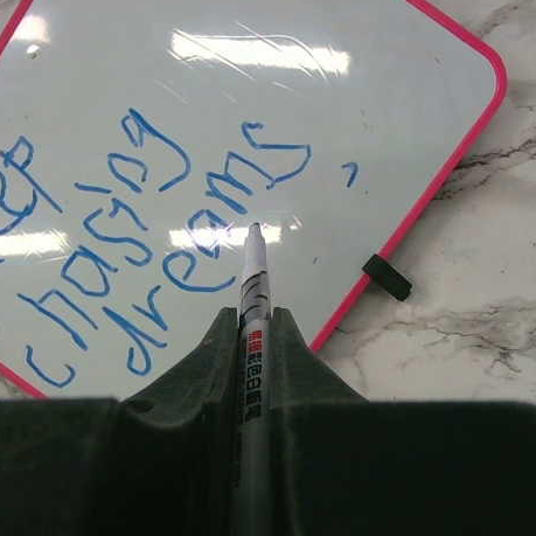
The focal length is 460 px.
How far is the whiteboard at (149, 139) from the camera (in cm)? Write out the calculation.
Physical size ≈ 27.7 cm
Edges: (5, 33), (358, 293)
Size in the image = √((358 - 5)² + (293 - 33)²) = 438 px
Depth = focal length · physical size / size in the image = 460 · 27.7 / 438 = 29.1 cm
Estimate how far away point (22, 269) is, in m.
0.300
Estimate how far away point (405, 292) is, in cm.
28.2
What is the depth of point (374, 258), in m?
0.277
